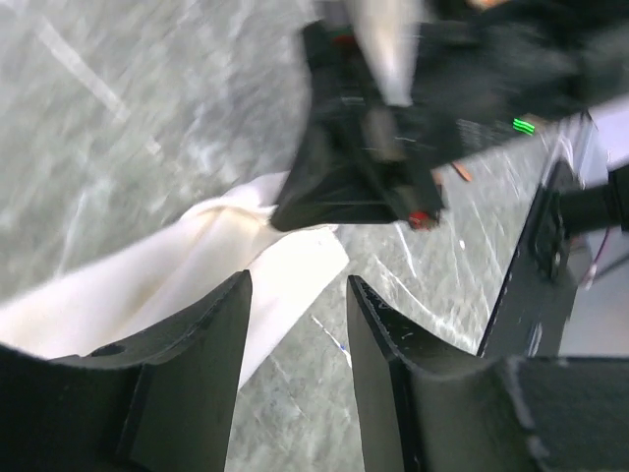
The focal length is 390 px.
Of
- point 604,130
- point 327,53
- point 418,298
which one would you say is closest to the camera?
point 327,53

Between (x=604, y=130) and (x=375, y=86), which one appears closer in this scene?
(x=375, y=86)

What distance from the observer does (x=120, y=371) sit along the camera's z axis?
53mm

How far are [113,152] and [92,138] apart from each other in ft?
0.040

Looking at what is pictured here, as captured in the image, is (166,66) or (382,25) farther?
(166,66)

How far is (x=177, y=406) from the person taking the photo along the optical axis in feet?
0.241

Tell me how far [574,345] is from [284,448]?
41.6 centimetres

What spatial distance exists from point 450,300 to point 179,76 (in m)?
0.287

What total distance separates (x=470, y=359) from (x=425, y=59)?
0.113 m

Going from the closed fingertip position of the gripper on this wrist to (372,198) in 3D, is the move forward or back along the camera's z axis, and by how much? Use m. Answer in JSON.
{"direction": "forward", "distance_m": 0.047}

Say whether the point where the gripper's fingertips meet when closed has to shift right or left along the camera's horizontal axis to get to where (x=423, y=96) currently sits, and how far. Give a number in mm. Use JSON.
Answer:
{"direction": "right", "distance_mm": 46}

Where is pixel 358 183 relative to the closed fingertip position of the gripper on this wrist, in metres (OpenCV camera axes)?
(0.029, -0.046, 0.048)

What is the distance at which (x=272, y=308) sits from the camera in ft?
0.766

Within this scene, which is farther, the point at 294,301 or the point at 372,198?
the point at 294,301

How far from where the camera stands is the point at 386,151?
131 mm

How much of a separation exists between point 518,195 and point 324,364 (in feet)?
1.150

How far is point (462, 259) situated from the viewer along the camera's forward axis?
1.234 feet

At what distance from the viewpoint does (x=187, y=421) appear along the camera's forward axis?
79 millimetres

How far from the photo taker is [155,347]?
78 millimetres

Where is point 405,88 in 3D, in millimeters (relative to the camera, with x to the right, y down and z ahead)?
(31, -51, 129)

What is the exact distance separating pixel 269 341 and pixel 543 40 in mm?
192

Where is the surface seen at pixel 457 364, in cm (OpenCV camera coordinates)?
(2.6, 2.3, 6.9)

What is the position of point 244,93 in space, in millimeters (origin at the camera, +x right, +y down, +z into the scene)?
(-48, -101, 269)

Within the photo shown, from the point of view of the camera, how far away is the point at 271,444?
0.229 m

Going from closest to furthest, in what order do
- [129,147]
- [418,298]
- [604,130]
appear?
1. [129,147]
2. [418,298]
3. [604,130]

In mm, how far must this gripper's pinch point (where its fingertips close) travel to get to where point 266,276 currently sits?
93

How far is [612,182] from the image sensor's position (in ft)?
1.455
